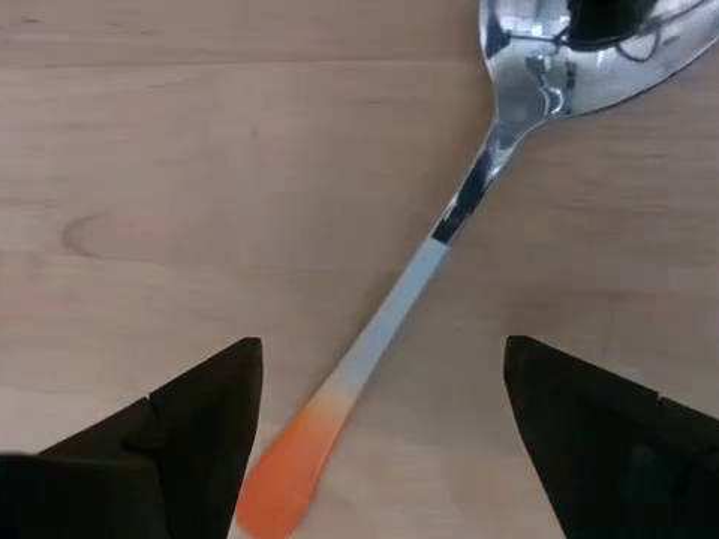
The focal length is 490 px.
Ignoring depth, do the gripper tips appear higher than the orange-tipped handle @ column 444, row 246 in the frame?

No.

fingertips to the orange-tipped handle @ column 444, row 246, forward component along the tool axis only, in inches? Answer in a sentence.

The approach-axis offset between the TCP and the orange-tipped handle @ column 444, row 246 is 0.3 in.

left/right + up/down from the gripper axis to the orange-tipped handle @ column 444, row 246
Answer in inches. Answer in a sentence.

Aligning the claw with the orange-tipped handle @ column 444, row 246 in the gripper's own frame takes 0.5 in to the right and 0.9 in up.

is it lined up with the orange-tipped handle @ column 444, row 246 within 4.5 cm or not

yes

